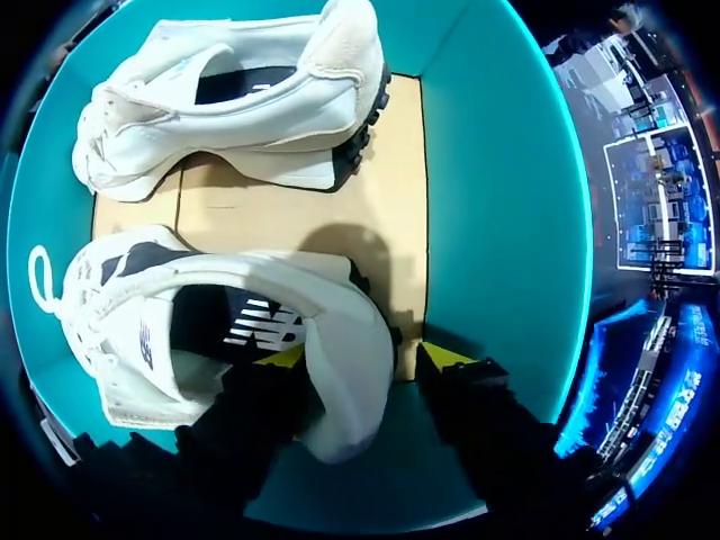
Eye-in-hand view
### How far off is the spot at pixel [304, 84] from whoever took this picture?
1. 7.3 cm
2. 25.8 cm
3. 13.7 cm
1. 7.3 cm

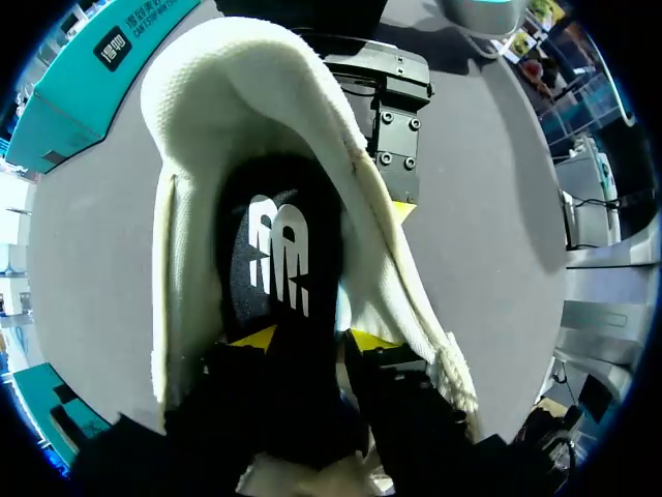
### How far off is the spot at pixel [295, 231] from whoever took this picture?
1. 20.4 cm
2. 10.8 cm
2. 10.8 cm

